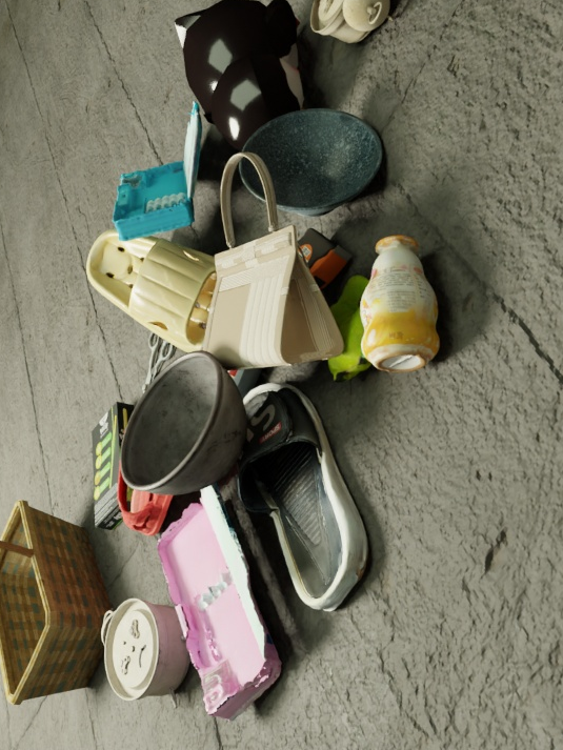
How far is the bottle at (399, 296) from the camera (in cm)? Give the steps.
Opposite edges: (394, 235), (401, 373)
Real size ≈ 11.3 cm
Apparent size = √((401 − 394)² + (373 − 235)²) = 138 px
Focal length ≈ 970 px
Depth = focal length × real size / apparent size = 970 × 11.3 / 138 = 79.4 cm
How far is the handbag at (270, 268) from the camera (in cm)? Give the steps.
Opposite edges: (234, 153), (324, 360)
Real size ≈ 20.8 cm
Apparent size = √((324 − 234)² + (360 − 153)²) = 226 px
Depth = focal length × real size / apparent size = 970 × 20.8 / 226 = 89.3 cm
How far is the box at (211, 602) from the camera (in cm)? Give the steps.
Opposite edges: (187, 507), (248, 707)
Real size ≈ 20.5 cm
Apparent size = √((248 − 187)² + (707 − 507)²) = 209 px
Depth = focal length × real size / apparent size = 970 × 20.5 / 209 = 95.1 cm
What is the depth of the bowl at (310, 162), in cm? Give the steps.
Opposite edges: (241, 163), (382, 162)
Real size ≈ 13.8 cm
Apparent size = √((382 − 241)² + (163 − 162)²) = 141 px
Depth = focal length × real size / apparent size = 970 × 13.8 / 141 = 94.9 cm
